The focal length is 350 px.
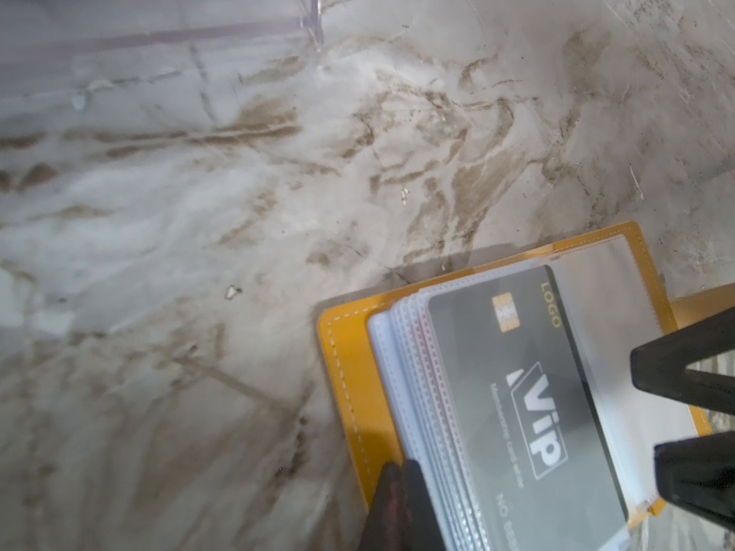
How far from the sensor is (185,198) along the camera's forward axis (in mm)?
101

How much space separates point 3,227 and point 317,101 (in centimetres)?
8.5

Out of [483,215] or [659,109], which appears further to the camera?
[659,109]

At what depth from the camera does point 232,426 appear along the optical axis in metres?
0.091

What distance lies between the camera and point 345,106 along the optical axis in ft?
0.410

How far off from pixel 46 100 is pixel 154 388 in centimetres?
7.1

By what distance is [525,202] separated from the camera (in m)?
0.145

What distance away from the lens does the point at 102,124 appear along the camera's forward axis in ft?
0.322

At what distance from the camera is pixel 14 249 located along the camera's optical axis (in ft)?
0.283

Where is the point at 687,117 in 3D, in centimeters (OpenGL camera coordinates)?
(21.2, 9.8, -21.5)

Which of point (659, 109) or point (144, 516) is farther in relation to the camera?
point (659, 109)

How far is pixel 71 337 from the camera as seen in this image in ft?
0.280

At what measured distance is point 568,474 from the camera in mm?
103

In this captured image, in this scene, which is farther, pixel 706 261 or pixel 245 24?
pixel 706 261

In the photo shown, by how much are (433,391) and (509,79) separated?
140 mm

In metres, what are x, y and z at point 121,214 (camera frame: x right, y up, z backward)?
(-0.061, 0.014, -0.095)

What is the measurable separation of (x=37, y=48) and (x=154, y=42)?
0.082 feet

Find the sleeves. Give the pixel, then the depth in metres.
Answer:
(409, 389), 0.098 metres
